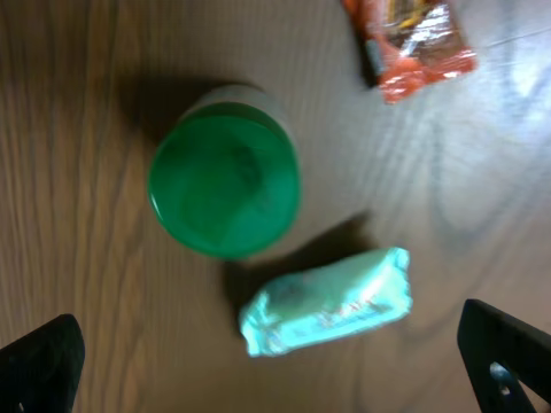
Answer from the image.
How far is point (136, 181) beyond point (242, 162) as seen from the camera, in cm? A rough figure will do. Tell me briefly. Around 9 centimetres, I think.
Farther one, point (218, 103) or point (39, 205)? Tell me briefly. Point (39, 205), I'd say.
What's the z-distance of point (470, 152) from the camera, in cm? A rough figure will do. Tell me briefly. Maybe 24 centimetres.
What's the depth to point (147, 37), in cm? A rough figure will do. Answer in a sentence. Point (147, 37) sits about 21 centimetres away.
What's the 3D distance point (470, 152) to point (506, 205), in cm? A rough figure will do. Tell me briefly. Roughly 5 centimetres in a straight line.
